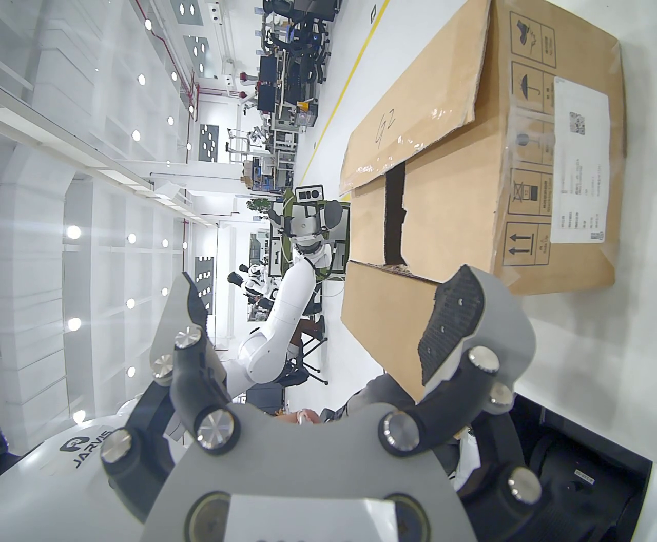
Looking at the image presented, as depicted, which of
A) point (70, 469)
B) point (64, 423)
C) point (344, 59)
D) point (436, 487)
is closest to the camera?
point (436, 487)

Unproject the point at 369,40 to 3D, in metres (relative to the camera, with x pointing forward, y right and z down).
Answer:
(2.246, 0.486, -2.177)

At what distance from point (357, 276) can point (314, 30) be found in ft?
15.331

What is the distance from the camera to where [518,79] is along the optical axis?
155mm

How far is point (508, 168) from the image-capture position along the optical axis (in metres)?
0.161

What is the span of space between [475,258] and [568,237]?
75 mm

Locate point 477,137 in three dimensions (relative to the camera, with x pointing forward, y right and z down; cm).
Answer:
(17.7, 12.0, -9.5)

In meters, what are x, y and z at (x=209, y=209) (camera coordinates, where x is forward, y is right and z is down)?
(6.689, -3.034, -1.481)

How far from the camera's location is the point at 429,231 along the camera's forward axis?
233mm

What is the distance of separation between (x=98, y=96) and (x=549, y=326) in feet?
19.333

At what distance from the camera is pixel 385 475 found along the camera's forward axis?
0.161 feet

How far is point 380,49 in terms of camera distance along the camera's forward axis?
2.009 m

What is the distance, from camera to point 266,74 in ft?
12.770

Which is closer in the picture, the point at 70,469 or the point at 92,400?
the point at 70,469

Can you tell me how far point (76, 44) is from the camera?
3.065 meters

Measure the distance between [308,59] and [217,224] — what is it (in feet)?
14.900

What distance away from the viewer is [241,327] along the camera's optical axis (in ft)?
21.532

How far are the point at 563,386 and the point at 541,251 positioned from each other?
19.9 centimetres

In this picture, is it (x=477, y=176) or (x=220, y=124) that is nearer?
(x=477, y=176)

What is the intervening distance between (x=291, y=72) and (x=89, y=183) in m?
4.010

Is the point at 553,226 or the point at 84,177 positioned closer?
the point at 553,226

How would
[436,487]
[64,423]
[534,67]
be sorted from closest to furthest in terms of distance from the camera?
[436,487] → [534,67] → [64,423]

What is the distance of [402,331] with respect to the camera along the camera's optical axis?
0.927 feet
